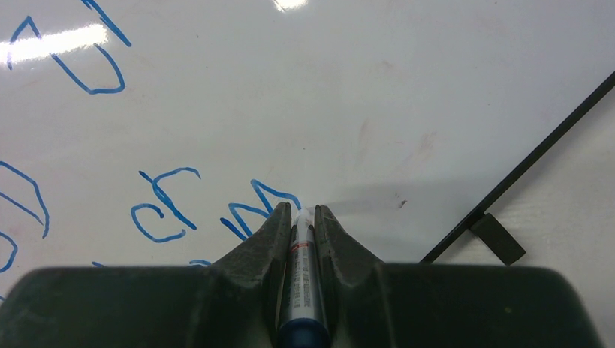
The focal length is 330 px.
pixel (312, 200) distance from viewpoint	7.3 inches
pixel (74, 141) distance from viewpoint	6.9 inches
pixel (305, 322) distance from viewpoint	2.9 inches
pixel (596, 195) distance from viewpoint	7.0 inches
